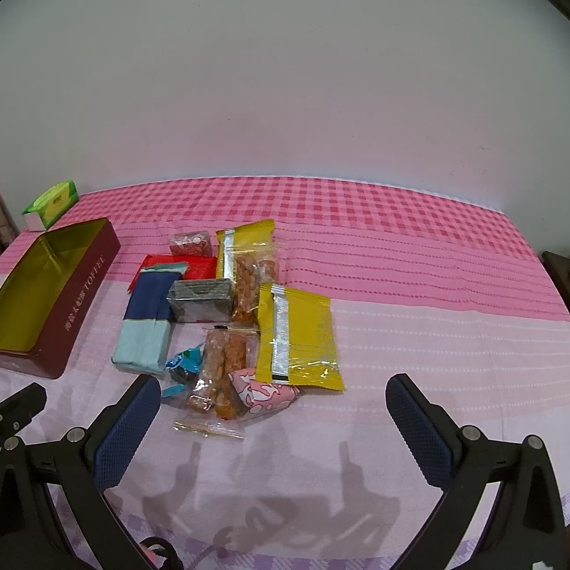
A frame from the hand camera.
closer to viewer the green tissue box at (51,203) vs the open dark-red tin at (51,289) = open dark-red tin
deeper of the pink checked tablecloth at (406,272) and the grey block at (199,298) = pink checked tablecloth
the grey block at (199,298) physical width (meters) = 0.040
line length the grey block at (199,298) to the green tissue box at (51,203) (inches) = 20.5
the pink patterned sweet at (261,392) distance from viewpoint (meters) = 0.172
